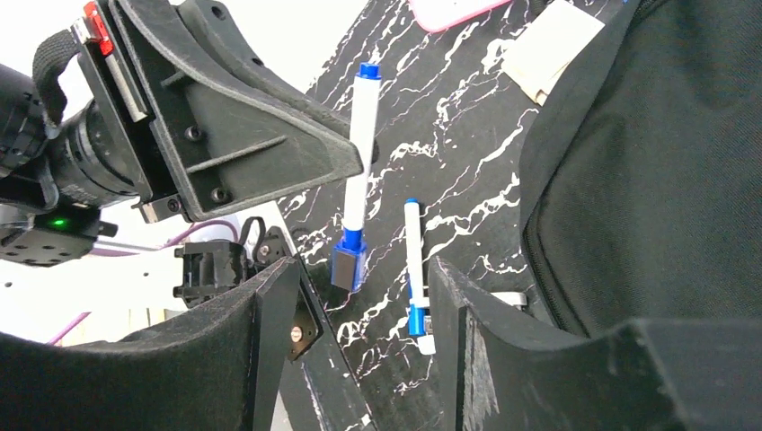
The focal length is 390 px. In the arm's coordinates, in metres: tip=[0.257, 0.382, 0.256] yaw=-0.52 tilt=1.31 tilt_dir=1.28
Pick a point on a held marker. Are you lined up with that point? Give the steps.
Held marker: at (364, 150)
Where the gripper would land if it went straight down: (554, 314)
Gap right in the picture ≈ 0.006 m, ignoring height (the point only appears left of the landing spot because of the viewpoint)
Gap up in the picture ≈ 0.045 m
Picture right, in the arm's axes = (cos(yaw), sin(yaw)) = (cos(-0.52), sin(-0.52)) = (0.868, -0.497)
Picture up, in the arm's axes = (-sin(yaw), cos(yaw)) = (0.497, 0.868)
Move = gap right * picture right + gap up * picture up = 0.006 * (0.868, -0.497) + 0.045 * (0.497, 0.868) = (0.028, 0.036) m
Goal = tip + move = (0.257, 0.382) + (0.028, 0.036) = (0.285, 0.418) m
Length of the move = sqrt(0.028^2 + 0.036^2) = 0.046 m
Lined up (within 0.02 m)? 0.046 >= 0.02, so no
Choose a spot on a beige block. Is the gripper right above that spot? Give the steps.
Beige block: at (549, 46)
Where the gripper would land if it went straight down: (554, 314)
Gap right in the picture ≈ 0.041 m
Gap up in the picture ≈ 0.238 m
Picture right, in the arm's axes = (cos(yaw), sin(yaw)) = (cos(-0.52), sin(-0.52)) = (0.868, -0.497)
Picture up, in the arm's axes = (-sin(yaw), cos(yaw)) = (0.497, 0.868)
Move = gap right * picture right + gap up * picture up = 0.041 * (0.868, -0.497) + 0.238 * (0.497, 0.868) = (0.154, 0.186) m
Goal = tip + move = (0.257, 0.382) + (0.154, 0.186) = (0.411, 0.568) m
Length of the move = sqrt(0.154^2 + 0.186^2) = 0.241 m
Lined up (within 0.02 m)? 0.241 >= 0.02, so no
